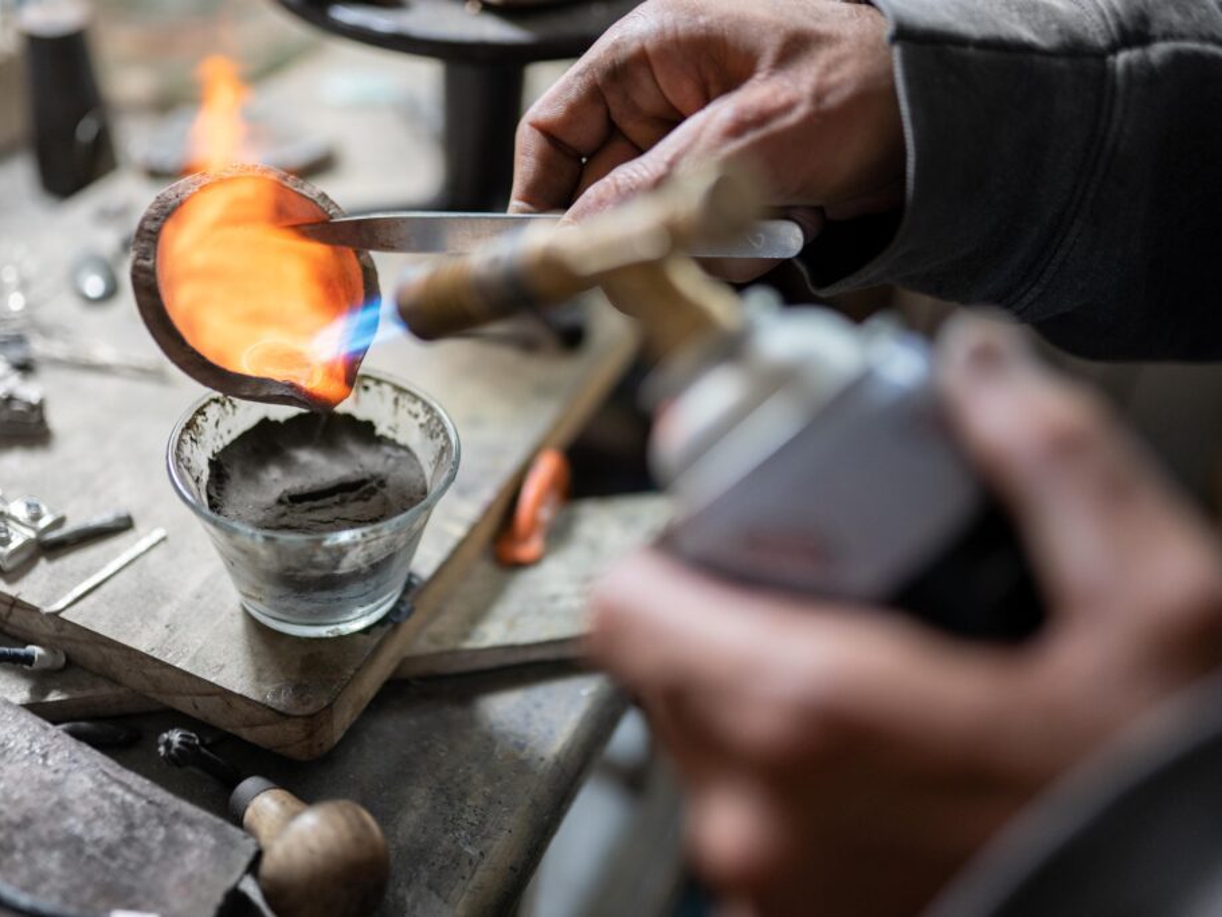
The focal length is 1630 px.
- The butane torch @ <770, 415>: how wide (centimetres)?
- 6.0 cm.
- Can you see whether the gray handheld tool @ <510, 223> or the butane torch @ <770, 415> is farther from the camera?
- The gray handheld tool.
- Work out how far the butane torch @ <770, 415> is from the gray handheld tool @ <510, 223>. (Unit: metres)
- 0.174 m.
